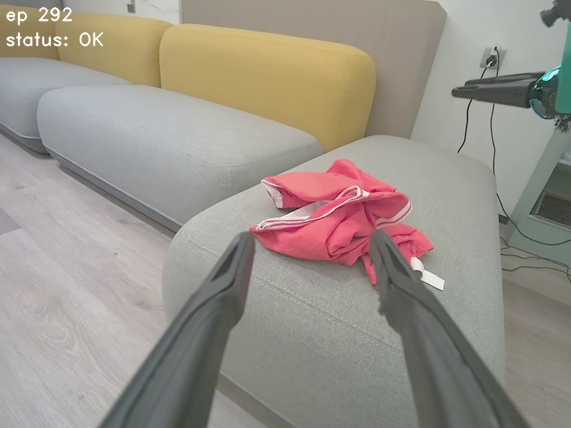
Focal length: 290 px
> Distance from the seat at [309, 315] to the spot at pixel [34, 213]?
113.7 centimeters
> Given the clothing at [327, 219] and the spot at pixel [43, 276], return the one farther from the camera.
The spot at pixel [43, 276]
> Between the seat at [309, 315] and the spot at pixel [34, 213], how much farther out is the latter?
68.5 centimeters
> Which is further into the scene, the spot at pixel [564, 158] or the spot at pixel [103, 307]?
The spot at pixel [564, 158]
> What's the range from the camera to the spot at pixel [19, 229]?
99.3 centimeters
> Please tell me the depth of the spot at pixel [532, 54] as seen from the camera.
101.9 centimeters
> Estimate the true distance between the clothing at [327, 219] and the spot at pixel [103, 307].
66.1 centimeters
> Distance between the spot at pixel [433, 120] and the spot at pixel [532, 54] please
45.2 centimeters
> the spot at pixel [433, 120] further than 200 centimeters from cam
No
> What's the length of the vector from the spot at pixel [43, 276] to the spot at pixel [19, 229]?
28.2 centimeters
